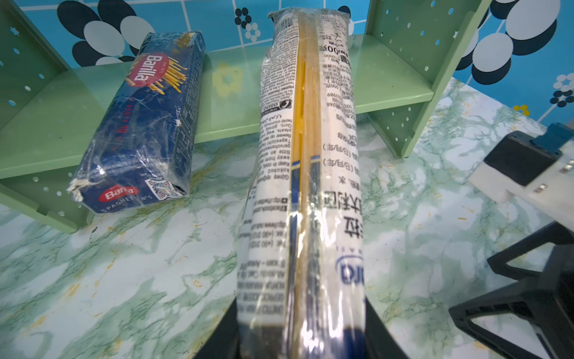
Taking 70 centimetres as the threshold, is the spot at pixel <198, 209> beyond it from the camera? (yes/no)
no
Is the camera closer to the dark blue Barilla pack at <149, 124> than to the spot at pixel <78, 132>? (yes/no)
yes
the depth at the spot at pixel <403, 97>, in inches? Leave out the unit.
9.6
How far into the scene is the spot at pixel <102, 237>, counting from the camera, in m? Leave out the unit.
0.275
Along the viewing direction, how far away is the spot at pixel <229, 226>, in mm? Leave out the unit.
282
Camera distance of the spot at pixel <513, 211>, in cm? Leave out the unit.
28.8
